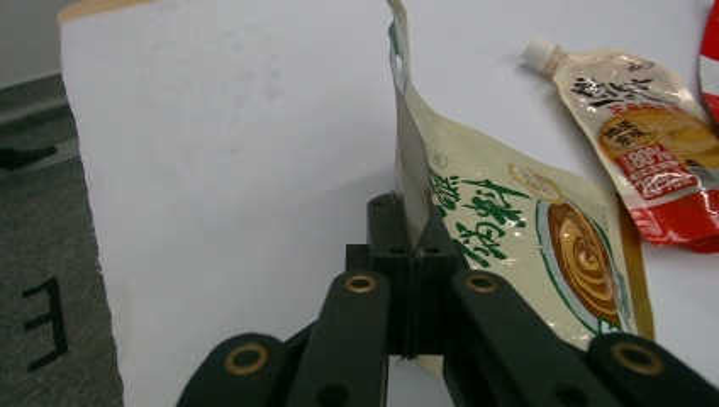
From where the camera stands, is the surface at 126,351 or the surface at 126,168 closer? Answer in a sentence.
When the surface at 126,351 and the surface at 126,168 are compared by distance to the camera, the closer is the surface at 126,351.
From where the camera stands, is the surface at 550,16 or the small spouted pouch at 645,128 closer? Answer in a sentence.
When the surface at 550,16 and the small spouted pouch at 645,128 are compared by distance to the camera, the closer is the small spouted pouch at 645,128.
From where the camera stands, is the surface at 636,136 or the surface at 144,29 closer? Answer in a sentence.
When the surface at 636,136 and the surface at 144,29 are compared by distance to the camera, the closer is the surface at 636,136.
What's the depth of the surface at 258,143 in this frame? Use cm. Answer in a sentence.
The distance between the lens and the surface at 258,143 is 22.2 centimetres.
camera to the surface at 619,83 distance pls
Use cm. Answer in a sentence.
From where the picture was taken, the surface at 619,83 is about 24.9 centimetres away.
